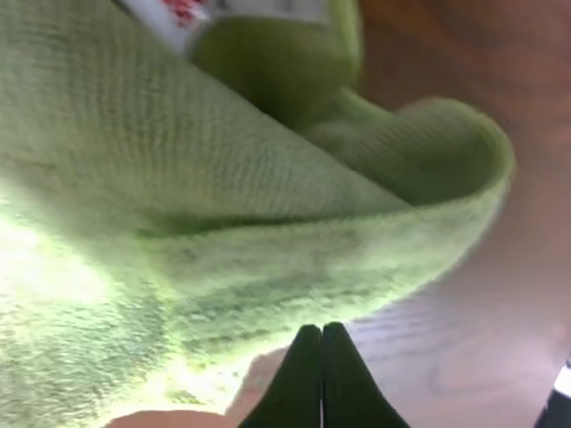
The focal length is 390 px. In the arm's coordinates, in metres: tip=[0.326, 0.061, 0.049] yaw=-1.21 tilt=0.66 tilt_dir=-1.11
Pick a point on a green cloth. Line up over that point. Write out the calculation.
Green cloth: at (175, 221)
Where the gripper would land: (266, 307)
Gap right in the image ≈ -0.021 m
Gap up in the image ≈ 0.030 m
Image right, in the arm's axes = (cos(yaw), sin(yaw)) = (cos(-1.21), sin(-1.21)) = (0.353, -0.936)
Image up, in the arm's axes = (-sin(yaw), cos(yaw)) = (0.936, 0.353)
Move = gap right · image right + gap up · image up = -0.021 · (0.353, -0.936) + 0.030 · (0.936, 0.353) = (0.021, 0.030) m
Target = tip + move = (0.326, 0.061) + (0.021, 0.030) = (0.347, 0.091) m
Distance to move = √(0.021² + 0.030²) = 0.037 m
Lined up to begin with (within 0.02 m)? 0.037 ≥ 0.02, so no
